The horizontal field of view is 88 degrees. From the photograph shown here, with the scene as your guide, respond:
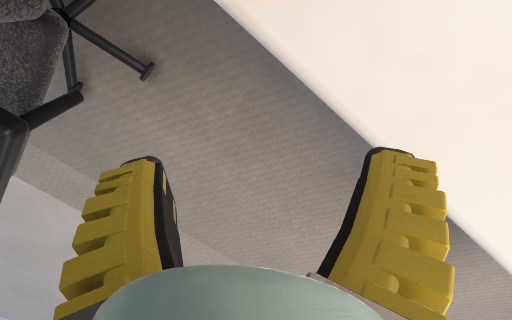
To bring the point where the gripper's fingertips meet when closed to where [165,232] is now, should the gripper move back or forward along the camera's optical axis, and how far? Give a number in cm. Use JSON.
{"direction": "back", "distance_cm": 3.7}

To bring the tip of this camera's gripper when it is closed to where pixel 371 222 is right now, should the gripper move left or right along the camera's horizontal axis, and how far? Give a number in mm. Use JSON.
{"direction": "right", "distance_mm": 30}

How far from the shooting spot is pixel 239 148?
1.071 m

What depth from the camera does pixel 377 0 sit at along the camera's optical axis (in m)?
0.167

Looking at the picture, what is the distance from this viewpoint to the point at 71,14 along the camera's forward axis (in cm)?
76.5

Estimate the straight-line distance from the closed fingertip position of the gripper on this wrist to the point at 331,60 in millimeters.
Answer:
120

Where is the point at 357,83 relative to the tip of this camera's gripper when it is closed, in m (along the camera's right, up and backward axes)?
(0.072, 0.069, -0.077)

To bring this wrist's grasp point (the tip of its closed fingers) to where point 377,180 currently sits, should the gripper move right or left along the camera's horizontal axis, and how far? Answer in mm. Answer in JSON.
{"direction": "right", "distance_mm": 39}

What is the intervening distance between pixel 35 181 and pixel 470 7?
5.285 feet

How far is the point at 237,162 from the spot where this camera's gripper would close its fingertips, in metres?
0.993

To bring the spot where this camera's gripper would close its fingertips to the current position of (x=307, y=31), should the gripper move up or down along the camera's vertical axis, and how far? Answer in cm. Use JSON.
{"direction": "up", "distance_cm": 10.0}

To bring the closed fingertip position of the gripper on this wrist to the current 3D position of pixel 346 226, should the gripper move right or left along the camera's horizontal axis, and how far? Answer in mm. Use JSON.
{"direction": "right", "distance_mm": 24}

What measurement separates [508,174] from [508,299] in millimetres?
1876

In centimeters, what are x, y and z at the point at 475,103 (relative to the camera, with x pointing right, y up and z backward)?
(16.3, 4.2, -19.6)

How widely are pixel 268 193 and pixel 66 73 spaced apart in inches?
34.35

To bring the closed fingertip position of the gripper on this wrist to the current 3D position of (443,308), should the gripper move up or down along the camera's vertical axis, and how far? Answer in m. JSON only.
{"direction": "down", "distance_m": 0.019}

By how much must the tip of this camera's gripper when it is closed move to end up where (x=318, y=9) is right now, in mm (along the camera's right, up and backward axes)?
(38, 110, -54)

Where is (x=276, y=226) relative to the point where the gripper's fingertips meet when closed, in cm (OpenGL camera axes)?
(9.8, -31.2, -117.3)

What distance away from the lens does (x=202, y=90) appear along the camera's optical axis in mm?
952

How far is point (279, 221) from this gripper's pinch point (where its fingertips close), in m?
1.193
